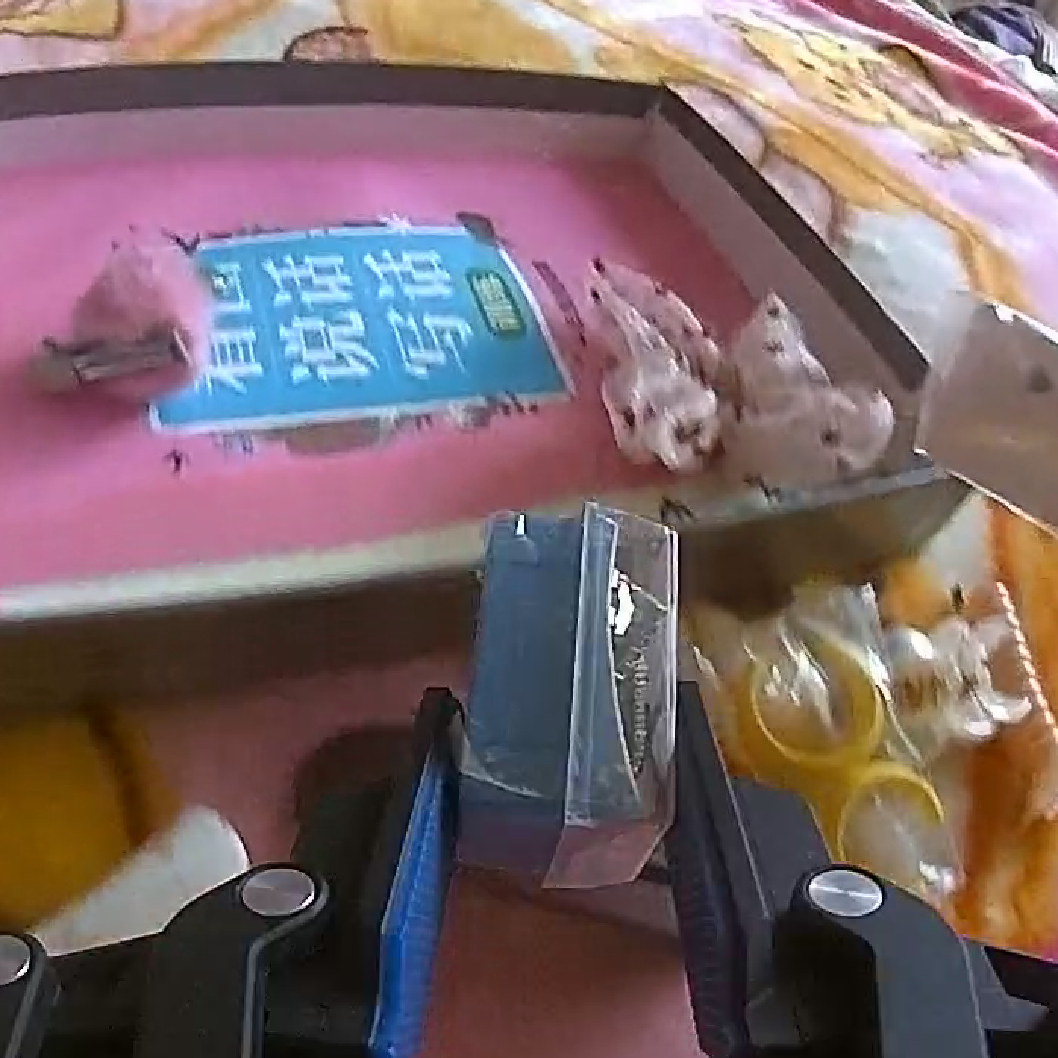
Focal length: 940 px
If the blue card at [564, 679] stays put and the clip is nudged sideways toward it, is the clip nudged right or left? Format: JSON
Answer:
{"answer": "right"}
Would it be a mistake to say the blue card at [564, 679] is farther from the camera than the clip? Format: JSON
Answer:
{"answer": "yes"}
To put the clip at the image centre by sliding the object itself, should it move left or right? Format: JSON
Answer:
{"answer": "right"}
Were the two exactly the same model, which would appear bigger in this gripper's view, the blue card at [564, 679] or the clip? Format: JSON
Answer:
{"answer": "the blue card"}
